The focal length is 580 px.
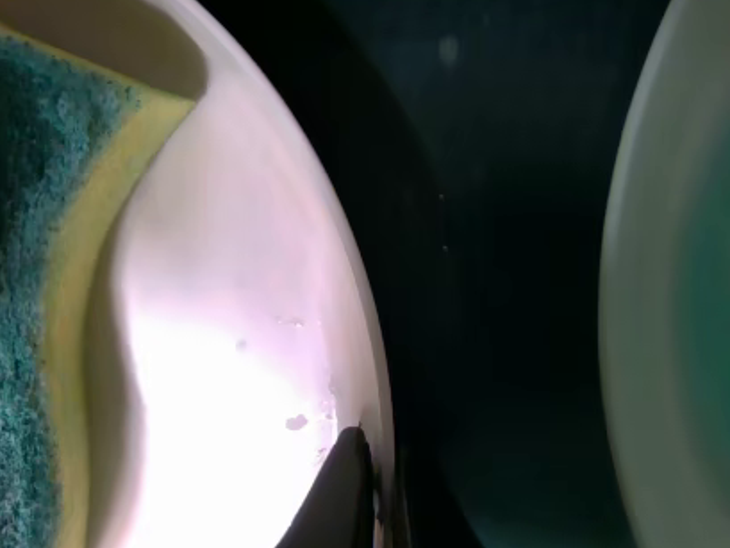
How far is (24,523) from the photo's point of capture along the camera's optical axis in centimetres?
9.3

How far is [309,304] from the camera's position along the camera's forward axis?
99 millimetres

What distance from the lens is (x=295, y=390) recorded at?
10.2 centimetres

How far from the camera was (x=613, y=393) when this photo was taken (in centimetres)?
9.3

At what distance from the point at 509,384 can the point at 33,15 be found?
101mm

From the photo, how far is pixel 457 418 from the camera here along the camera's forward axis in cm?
9.6

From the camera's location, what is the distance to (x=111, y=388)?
10.3cm

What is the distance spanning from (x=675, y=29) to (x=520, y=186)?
1.22 inches

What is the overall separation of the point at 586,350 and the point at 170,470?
0.247 feet

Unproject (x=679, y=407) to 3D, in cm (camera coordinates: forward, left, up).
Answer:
(8.9, -4.9, -2.1)

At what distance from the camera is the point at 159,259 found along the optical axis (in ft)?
0.327

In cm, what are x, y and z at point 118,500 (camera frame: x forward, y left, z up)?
(10.5, 4.4, -4.1)

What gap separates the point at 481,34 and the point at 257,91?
0.036 meters

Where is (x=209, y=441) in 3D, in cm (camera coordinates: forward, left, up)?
(10.4, 2.7, -3.0)

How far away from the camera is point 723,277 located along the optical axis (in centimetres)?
8.4

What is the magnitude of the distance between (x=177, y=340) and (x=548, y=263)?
65mm

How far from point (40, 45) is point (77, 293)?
1.55 inches

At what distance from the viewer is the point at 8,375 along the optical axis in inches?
3.60
